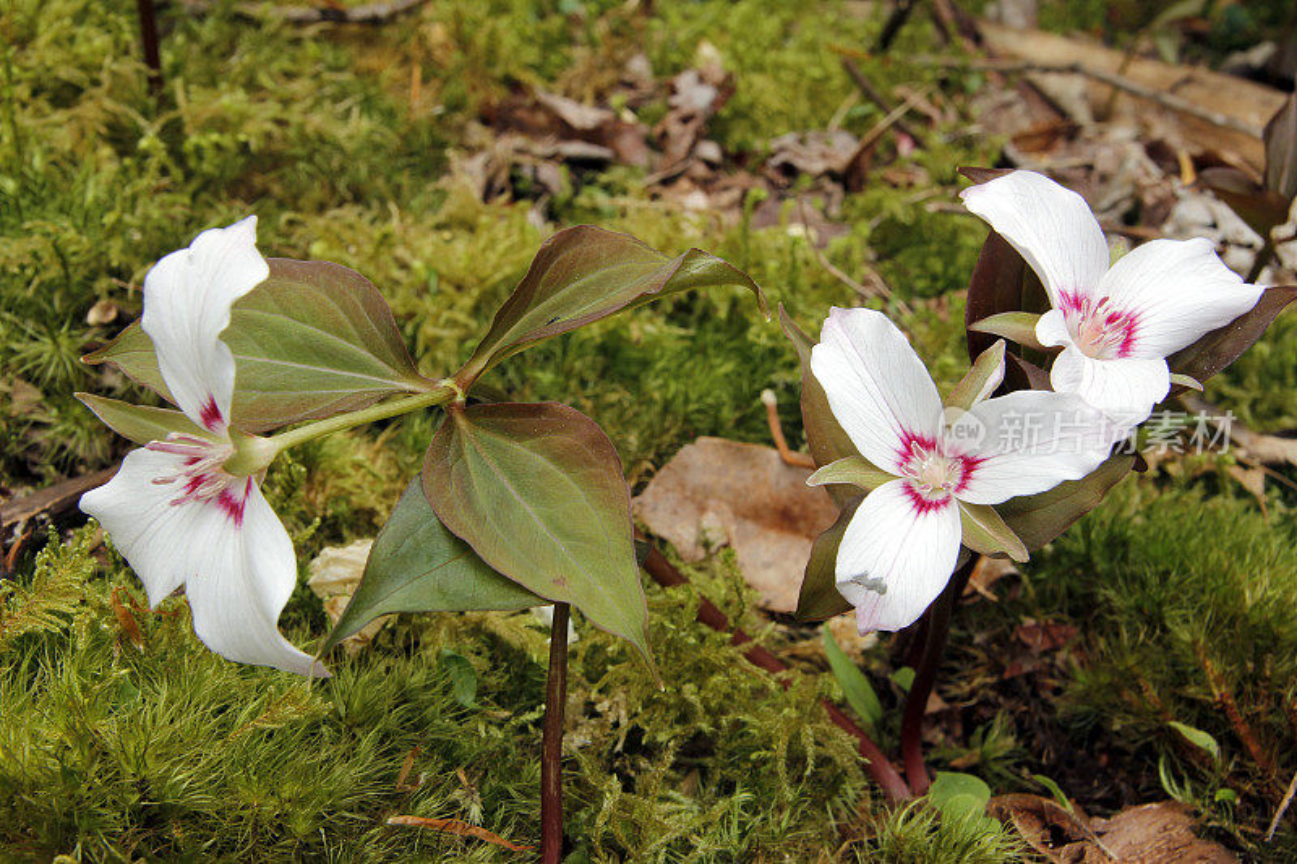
Prompt: How long is the trillium flower with pink center at pixel column 195, row 469 in mm? Just the number.
Response: 67

Prompt: For my lab report, what is the width of the brown twig at pixel column 1111, row 83 in mm? Just the number.
Response: 4

Prompt: What's the actual width across the plant stem at pixel column 775, row 667 in mm? Just the number.
Response: 4

Prompt: As seen in the photo, which lies farther from the camera: the brown twig at pixel column 1111, row 83 or the plant stem at pixel column 775, row 667?
Response: brown twig

Prompt: the white petal at pixel column 201, row 316 or the green leaf at pixel column 295, row 349 nearer to camera
Response: white petal

